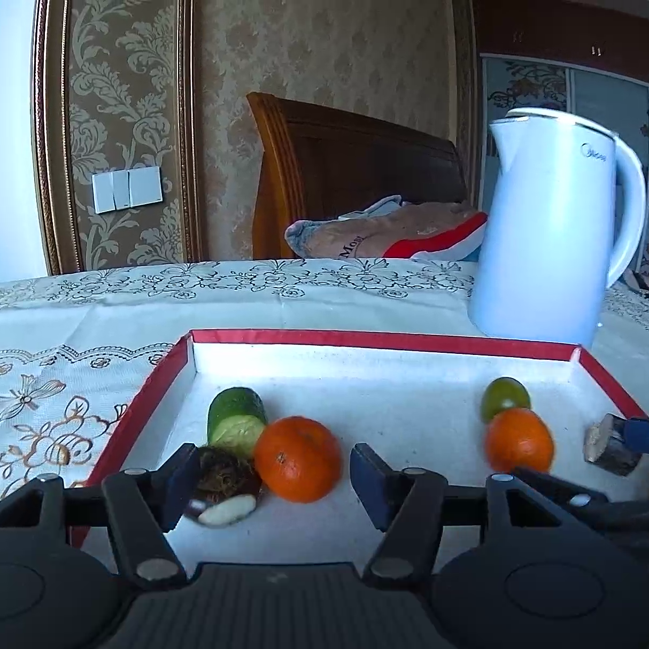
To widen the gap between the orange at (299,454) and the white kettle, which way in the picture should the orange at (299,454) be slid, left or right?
left
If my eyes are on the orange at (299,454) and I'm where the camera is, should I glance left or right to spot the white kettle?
right
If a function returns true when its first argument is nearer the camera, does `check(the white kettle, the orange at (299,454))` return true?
no
